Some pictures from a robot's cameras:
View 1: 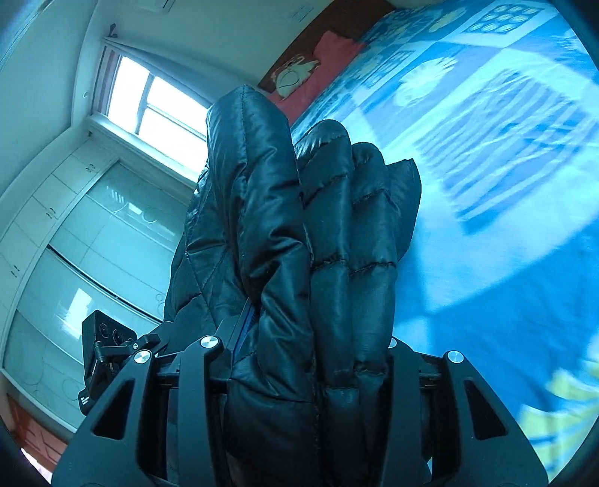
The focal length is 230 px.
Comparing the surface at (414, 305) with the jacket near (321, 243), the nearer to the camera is the jacket near (321, 243).
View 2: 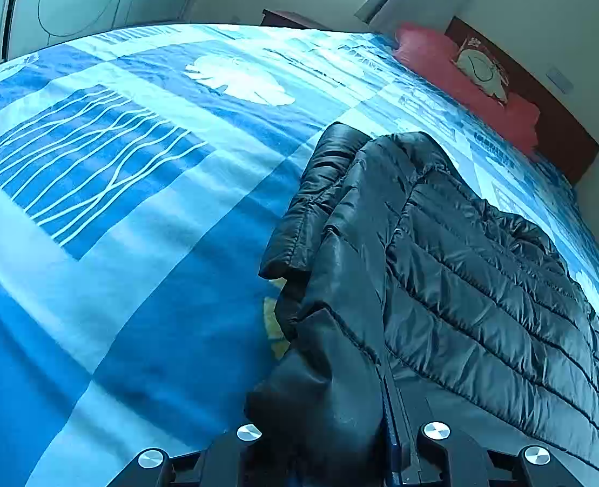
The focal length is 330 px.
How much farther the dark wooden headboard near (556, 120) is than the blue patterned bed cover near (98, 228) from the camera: 120.3 centimetres.
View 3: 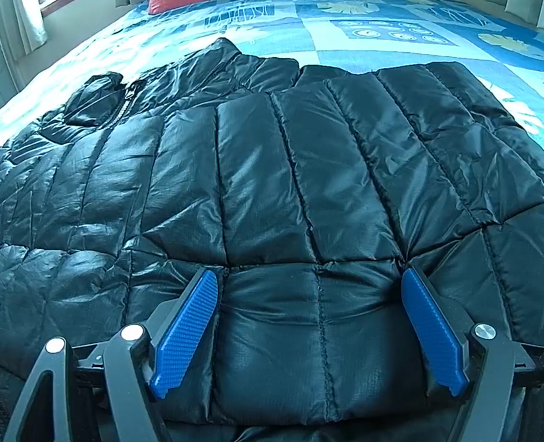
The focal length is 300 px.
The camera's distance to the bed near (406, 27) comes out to 35.8 centimetres.
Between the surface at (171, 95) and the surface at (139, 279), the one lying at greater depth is the surface at (171, 95).
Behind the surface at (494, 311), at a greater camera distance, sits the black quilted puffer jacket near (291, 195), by 5.3 centimetres.
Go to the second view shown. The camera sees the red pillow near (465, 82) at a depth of 122.1 centimetres.
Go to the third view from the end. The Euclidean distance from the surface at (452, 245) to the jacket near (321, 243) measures 10.3 centimetres.
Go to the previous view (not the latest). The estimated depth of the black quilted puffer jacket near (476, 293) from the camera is 16.8 centimetres.
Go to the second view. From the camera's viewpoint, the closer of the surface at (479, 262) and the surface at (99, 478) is the surface at (99, 478).
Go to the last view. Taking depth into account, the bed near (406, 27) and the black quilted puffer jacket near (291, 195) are 42.1 centimetres apart.
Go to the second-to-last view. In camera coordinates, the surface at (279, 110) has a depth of 33.8 centimetres.
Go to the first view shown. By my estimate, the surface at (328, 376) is 7.0 centimetres from the camera.
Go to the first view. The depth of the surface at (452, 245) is 13.2 centimetres.
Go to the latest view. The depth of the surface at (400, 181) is 12.3 centimetres.
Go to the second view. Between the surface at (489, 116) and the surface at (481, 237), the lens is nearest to the surface at (481, 237).
